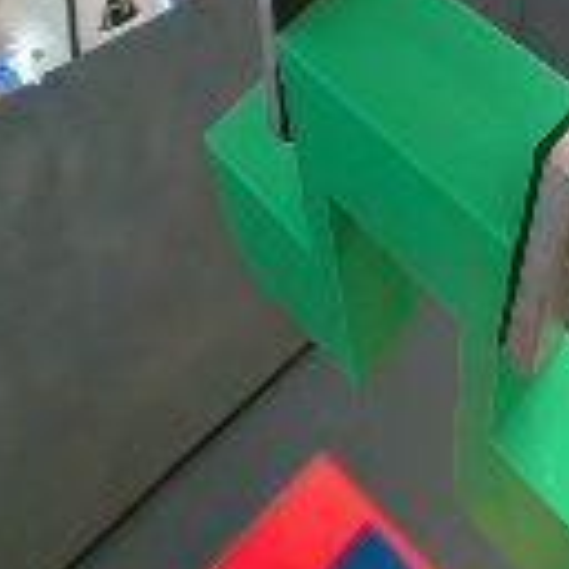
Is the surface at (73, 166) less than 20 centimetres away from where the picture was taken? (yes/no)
no
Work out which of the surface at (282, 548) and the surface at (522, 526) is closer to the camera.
the surface at (522, 526)
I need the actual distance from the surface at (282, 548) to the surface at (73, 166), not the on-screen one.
22.4 centimetres
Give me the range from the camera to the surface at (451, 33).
14.8 centimetres
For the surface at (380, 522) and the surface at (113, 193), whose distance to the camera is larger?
the surface at (113, 193)
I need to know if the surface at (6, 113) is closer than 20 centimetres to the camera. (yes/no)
no
